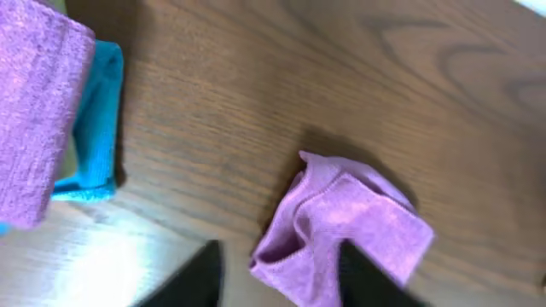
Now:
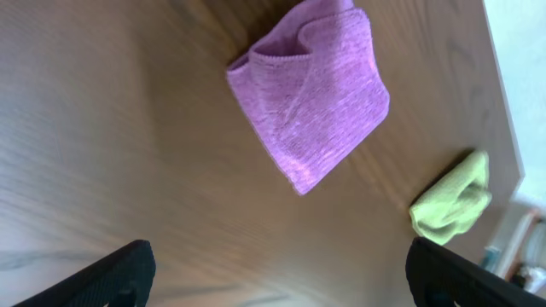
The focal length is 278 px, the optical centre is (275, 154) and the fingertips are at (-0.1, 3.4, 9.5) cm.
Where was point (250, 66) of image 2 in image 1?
[259, 270]
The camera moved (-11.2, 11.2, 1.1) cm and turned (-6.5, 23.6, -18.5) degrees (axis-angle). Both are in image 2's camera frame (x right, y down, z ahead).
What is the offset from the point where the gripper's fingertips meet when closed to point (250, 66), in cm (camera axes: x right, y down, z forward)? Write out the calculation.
Same point in image 1: (259, 270)
Lens distortion: small
With the camera's turn undone = (259, 270) rotated by (6.5, -23.6, 18.5) degrees = (102, 217)
Disparity in y = 217 - 66 = 151 px
Pixels from centre = 217 - 154 = 63 px
Depth = (focal length * move down - pixels from centre * move ahead) / disparity = (278 * 11.2 - 63 * 1.1) / 151 = (3113.6 - 69.3) / 151 = 3044.3 / 151 = 20.2 cm
Right of the camera = (x - centre x) * depth / focal length = (250 - 275) * 20.2 / 278 = -1.8 cm
Down from the camera = (y - centre y) * depth / focal length = (66 - 154) * 20.2 / 278 = -6.4 cm
Offset = (right, down, depth) - fingertips = (-1.8, -6.4, 20.2) - (-0.1, 3.4, 9.5) = (-1.7, -9.8, 10.7) cm
Would closing now pinch that exact spot? no
